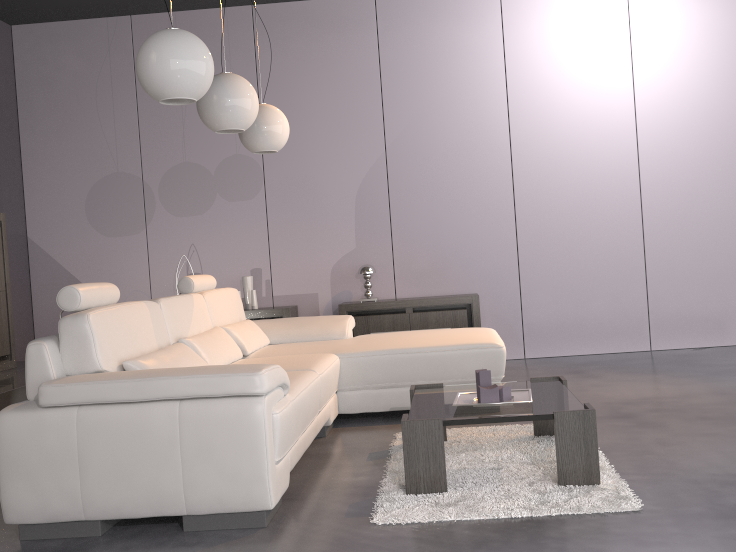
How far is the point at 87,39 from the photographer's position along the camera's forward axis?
7.31 metres

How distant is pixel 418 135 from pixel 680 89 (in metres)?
2.10

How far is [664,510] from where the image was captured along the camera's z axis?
2826mm

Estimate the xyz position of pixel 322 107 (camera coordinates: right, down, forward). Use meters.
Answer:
(-0.37, -1.36, 7.16)

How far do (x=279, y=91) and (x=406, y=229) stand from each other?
1.52m

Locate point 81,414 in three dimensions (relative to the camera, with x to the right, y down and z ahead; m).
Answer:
(-0.96, 0.46, 3.01)

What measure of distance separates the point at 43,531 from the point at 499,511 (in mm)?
1546

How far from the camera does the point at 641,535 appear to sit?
260 cm

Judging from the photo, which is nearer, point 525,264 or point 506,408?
point 506,408

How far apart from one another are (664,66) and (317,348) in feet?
12.8

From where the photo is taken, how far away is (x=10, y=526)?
10.7ft

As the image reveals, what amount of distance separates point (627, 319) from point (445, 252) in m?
1.54

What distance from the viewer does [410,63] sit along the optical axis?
7.09 meters

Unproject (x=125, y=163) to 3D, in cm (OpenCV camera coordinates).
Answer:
(-198, -92, 731)

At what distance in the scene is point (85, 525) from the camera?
9.99ft

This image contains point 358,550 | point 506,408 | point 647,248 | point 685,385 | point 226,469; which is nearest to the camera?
point 358,550

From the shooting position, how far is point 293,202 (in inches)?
283

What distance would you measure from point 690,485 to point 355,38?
4.98 metres

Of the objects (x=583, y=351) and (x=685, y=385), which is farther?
(x=583, y=351)

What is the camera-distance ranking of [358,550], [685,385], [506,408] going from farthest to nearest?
[685,385], [506,408], [358,550]

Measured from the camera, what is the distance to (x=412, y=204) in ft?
23.3

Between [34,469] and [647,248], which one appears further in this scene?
[647,248]

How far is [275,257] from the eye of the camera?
722cm
